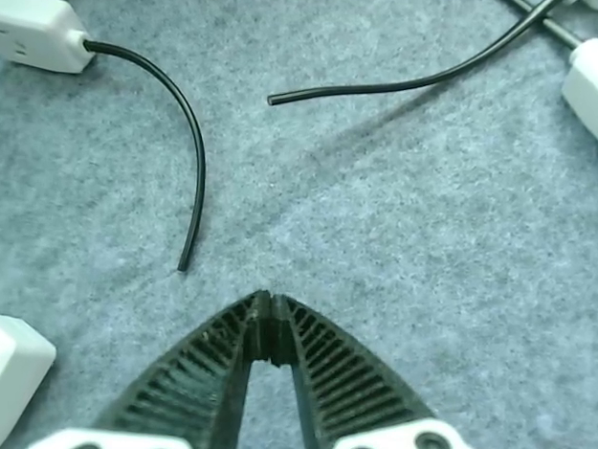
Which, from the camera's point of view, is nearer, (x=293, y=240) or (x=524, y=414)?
(x=524, y=414)

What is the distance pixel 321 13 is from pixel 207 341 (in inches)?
6.81

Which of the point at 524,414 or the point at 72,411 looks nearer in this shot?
the point at 524,414

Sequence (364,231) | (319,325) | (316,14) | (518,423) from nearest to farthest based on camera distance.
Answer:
(319,325)
(518,423)
(364,231)
(316,14)

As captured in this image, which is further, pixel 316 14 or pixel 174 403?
pixel 316 14

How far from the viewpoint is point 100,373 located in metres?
0.175

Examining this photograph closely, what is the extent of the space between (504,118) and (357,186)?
0.213ft

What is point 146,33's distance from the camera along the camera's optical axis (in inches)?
9.18

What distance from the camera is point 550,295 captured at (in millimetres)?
148

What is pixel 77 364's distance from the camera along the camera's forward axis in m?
0.179

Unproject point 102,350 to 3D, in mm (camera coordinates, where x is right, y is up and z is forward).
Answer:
(-80, -51, 178)

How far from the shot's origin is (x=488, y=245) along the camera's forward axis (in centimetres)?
15.8

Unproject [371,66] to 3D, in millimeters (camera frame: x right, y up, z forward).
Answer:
(33, 72, 195)

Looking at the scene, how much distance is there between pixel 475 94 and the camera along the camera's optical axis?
179 millimetres

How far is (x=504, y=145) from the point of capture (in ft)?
0.555

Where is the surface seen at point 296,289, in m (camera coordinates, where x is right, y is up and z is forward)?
(-0.001, -0.026, 0.169)

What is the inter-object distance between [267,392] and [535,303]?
99mm

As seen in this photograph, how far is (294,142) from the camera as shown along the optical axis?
0.191 metres

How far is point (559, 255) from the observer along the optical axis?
0.152 m

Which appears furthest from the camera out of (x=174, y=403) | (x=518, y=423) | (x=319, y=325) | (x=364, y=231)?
(x=364, y=231)

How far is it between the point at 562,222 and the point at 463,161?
42mm

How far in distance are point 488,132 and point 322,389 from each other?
131 millimetres

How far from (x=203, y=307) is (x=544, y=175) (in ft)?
0.466
